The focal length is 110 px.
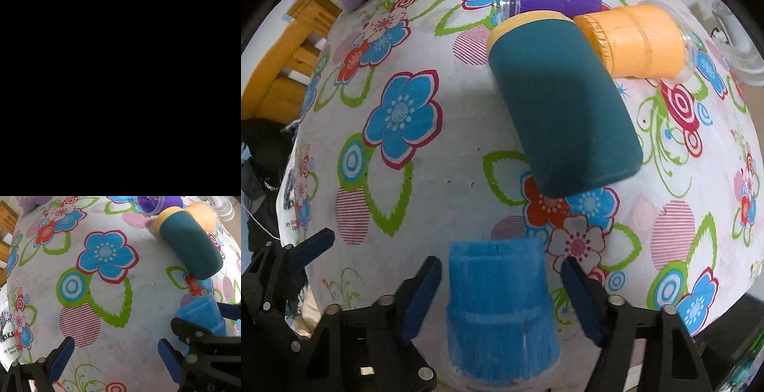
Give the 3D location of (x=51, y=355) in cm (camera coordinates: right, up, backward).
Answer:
(-5.8, -5.0, -6.6)

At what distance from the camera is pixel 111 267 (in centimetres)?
14.4

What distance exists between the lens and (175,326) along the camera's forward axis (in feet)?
0.317

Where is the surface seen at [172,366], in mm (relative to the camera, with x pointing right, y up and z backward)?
(42, -54, -63)

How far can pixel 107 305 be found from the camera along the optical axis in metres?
0.134

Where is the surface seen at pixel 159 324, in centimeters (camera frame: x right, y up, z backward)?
(5.1, -3.8, -13.1)

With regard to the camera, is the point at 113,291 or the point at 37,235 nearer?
the point at 113,291

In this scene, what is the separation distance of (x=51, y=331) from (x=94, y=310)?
0.073 meters

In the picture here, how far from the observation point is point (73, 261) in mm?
145

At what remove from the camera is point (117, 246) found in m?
0.151

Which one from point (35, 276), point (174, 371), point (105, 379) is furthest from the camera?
point (35, 276)

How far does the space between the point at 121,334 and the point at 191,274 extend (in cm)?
14.2

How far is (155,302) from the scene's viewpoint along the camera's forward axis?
13.6cm

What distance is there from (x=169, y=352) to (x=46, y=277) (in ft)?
0.611

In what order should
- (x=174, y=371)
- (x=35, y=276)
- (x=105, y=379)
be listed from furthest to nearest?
(x=35, y=276)
(x=105, y=379)
(x=174, y=371)

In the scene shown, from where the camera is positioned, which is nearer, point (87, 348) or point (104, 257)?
point (87, 348)

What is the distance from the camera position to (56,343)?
12.2 cm

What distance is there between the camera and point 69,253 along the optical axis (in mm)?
148

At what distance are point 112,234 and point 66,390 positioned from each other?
26.4 centimetres

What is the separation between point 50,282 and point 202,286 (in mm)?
243

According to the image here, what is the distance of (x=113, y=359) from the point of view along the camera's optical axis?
0.396 feet

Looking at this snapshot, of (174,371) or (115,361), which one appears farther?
(115,361)

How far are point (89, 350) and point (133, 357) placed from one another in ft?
0.191
